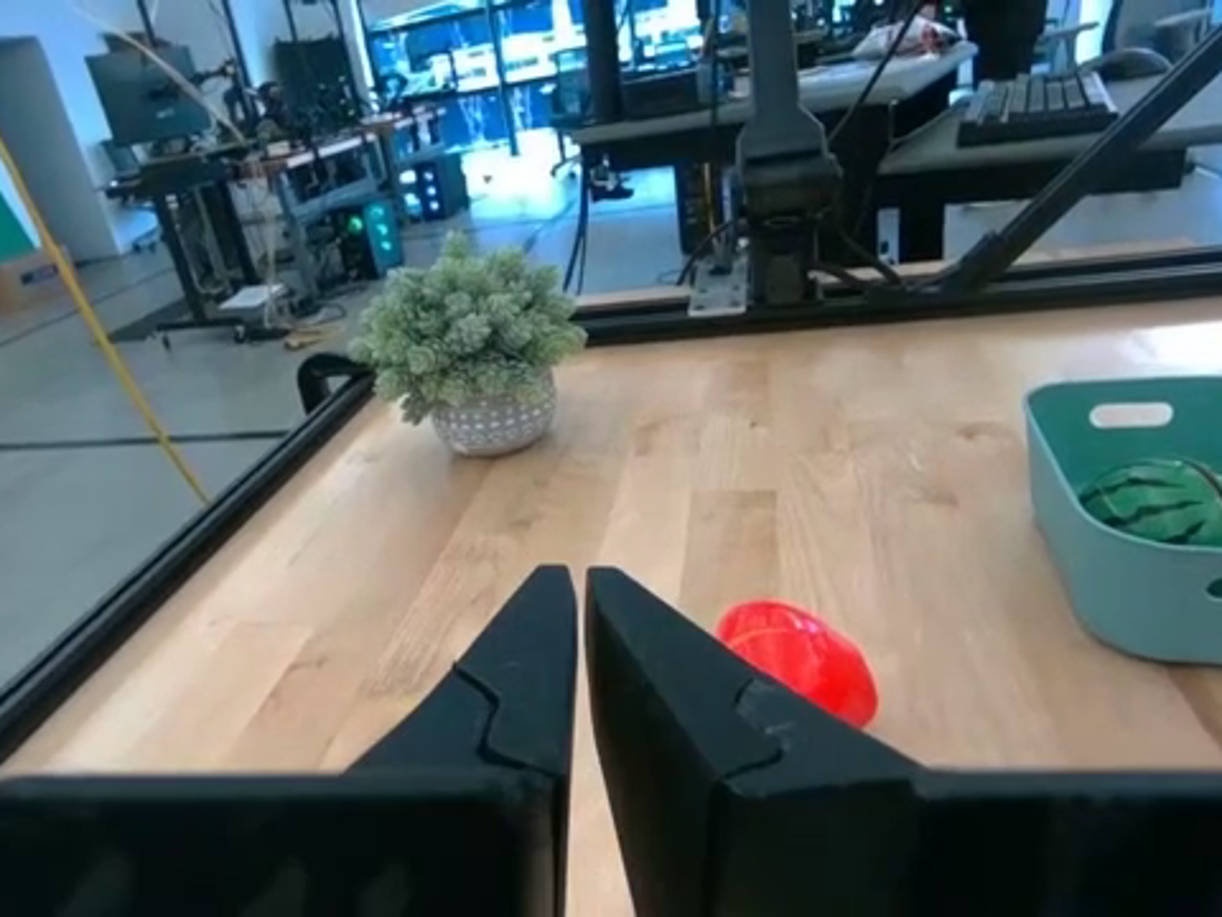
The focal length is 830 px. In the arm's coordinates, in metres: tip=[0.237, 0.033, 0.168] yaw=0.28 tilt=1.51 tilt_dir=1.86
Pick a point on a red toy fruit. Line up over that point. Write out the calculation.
Red toy fruit: at (770, 632)
Spot straight below the gripper: below the picture
Offset right in the picture ≈ 0.065 m
Offset up in the picture ≈ 0.162 m
Picture right, in the arm's axes = (cos(yaw), sin(yaw)) = (cos(0.28), sin(0.28)) = (0.961, 0.276)
Picture up, in the arm's axes = (-sin(yaw), cos(yaw)) = (-0.276, 0.961)
Move = offset right * picture right + offset up * picture up = 0.065 * (0.961, 0.276) + 0.162 * (-0.276, 0.961) = (0.018, 0.174) m
New position = tip + move = (0.237, 0.033) + (0.018, 0.174) = (0.255, 0.207) m
Distance to move = sqrt(0.018^2 + 0.174^2) = 0.175 m
Lined up before the move (within 0.02 m)? 0.175 >= 0.02, so no
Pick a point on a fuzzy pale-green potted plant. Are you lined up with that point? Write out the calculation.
Fuzzy pale-green potted plant: at (469, 332)
Spot straight below the gripper: below the picture
Offset right in the picture ≈ -0.047 m
Offset up in the picture ≈ 0.414 m
Picture right, in the arm's axes = (cos(yaw), sin(yaw)) = (cos(0.28), sin(0.28)) = (0.961, 0.276)
Picture up, in the arm's axes = (-sin(yaw), cos(yaw)) = (-0.276, 0.961)
Move = offset right * picture right + offset up * picture up = -0.047 * (0.961, 0.276) + 0.414 * (-0.276, 0.961) = (-0.159, 0.385) m
New position = tip + move = (0.237, 0.033) + (-0.159, 0.385) = (0.078, 0.418) m
Distance to move = sqrt((-0.159)^2 + 0.385^2) = 0.417 m
Lined up (within 0.02 m)? 0.417 >= 0.02, so no
